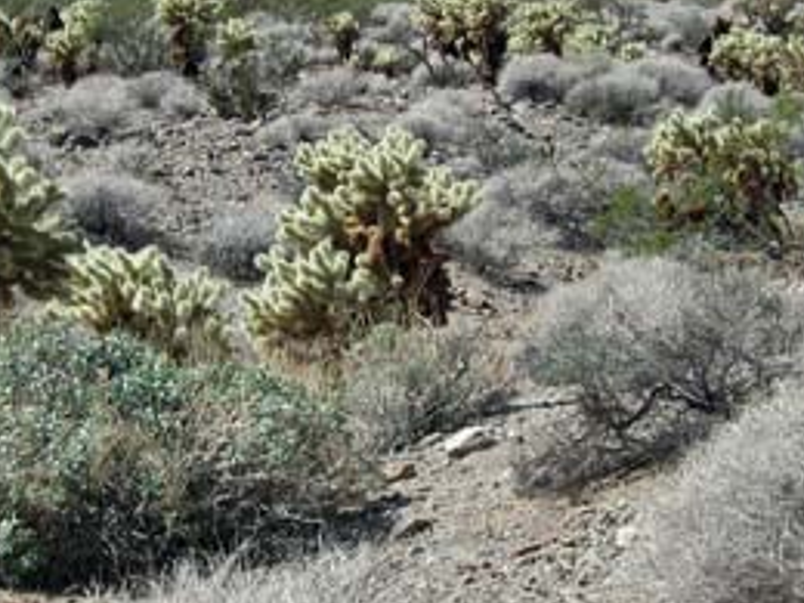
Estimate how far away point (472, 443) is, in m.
8.414
